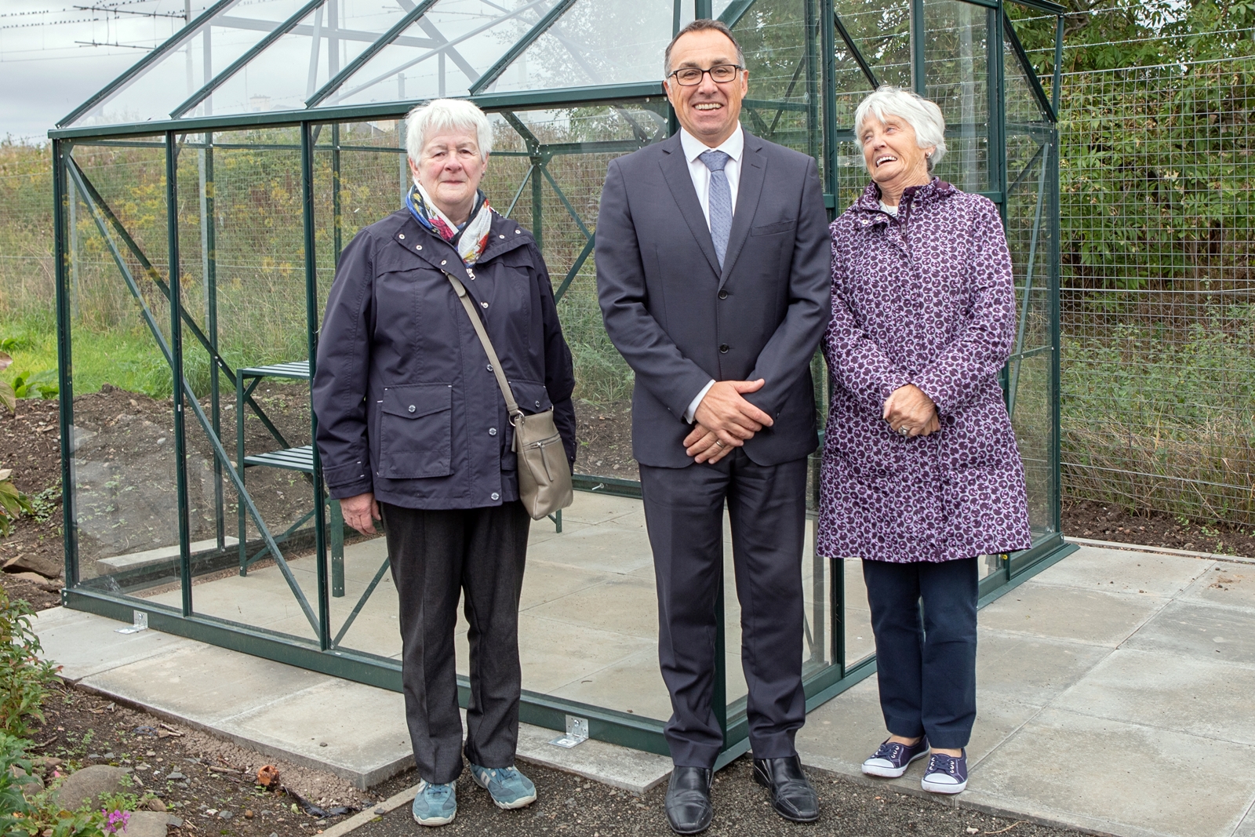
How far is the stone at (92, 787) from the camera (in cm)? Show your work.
Opposite edges: (57, 793), (130, 787)
Real size ≈ 19.0 cm
Size in the image = √((130 - 57)² + (793 - 787)²) = 73 px
Focal length ≈ 1190 px
Distance from the camera = focal length · real size / size in the image = 1190 · 19.0 / 73 = 309.7 cm
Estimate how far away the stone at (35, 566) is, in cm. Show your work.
Opposite edges: (4, 562), (60, 571)
Real size ≈ 26.2 cm
Size in the image = √((60 - 4)² + (571 - 562)²) = 57 px
Distance from the camera = focal length · real size / size in the image = 1190 · 26.2 / 57 = 547.0 cm
